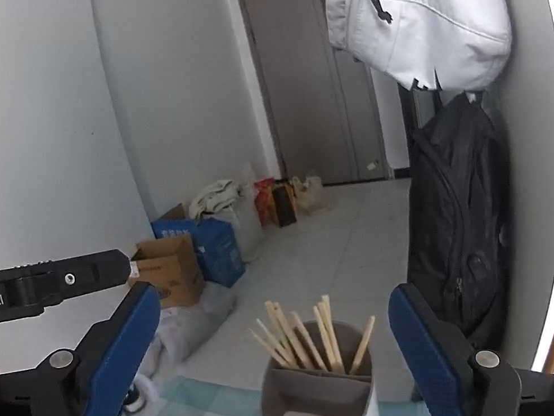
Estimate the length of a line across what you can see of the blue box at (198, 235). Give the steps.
True size ≈ 46.8 cm
Endpoints: (170, 211), (243, 274)
Size in the image = √((243 − 170)² + (274 − 211)²) = 96 px
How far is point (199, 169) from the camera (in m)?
1.930
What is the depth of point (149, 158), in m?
1.568
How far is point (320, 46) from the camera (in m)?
2.351
